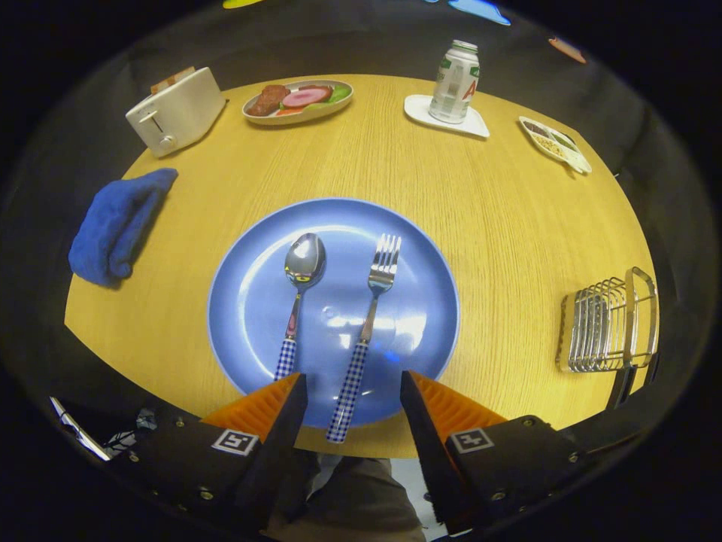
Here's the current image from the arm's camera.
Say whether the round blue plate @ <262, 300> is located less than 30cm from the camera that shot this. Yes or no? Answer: Yes.
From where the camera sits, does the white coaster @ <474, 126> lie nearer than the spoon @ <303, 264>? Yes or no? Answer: No.
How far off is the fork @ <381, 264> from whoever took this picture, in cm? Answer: About 21cm from the camera.
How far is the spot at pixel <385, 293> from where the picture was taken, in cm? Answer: 20cm.
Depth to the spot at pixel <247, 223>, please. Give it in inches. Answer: Estimated at 10in.
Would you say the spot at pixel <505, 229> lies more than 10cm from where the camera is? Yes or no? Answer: Yes.
